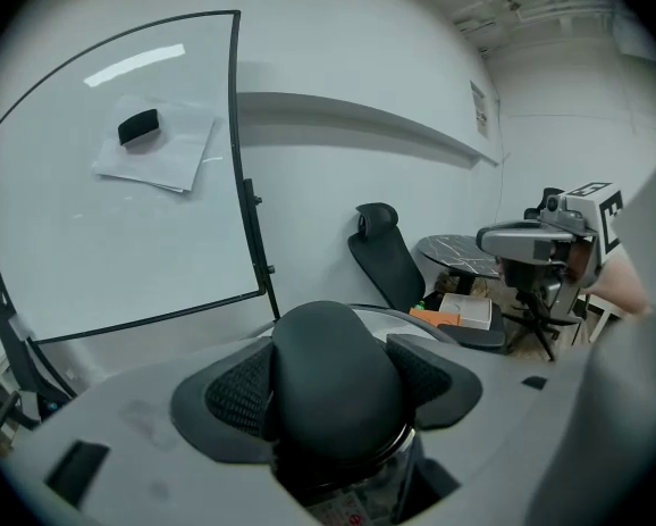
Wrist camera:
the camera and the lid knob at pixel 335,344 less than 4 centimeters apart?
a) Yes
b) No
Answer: b
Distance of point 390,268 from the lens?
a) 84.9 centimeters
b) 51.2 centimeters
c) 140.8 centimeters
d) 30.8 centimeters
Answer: a
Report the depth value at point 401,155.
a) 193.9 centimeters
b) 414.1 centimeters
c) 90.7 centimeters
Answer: c
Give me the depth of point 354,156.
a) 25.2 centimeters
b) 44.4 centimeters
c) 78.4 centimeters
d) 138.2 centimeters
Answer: c
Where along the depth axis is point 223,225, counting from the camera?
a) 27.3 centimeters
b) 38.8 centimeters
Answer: b
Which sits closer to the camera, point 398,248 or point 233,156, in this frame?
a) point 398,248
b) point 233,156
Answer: b
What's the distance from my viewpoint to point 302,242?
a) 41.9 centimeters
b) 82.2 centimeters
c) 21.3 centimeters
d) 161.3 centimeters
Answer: b
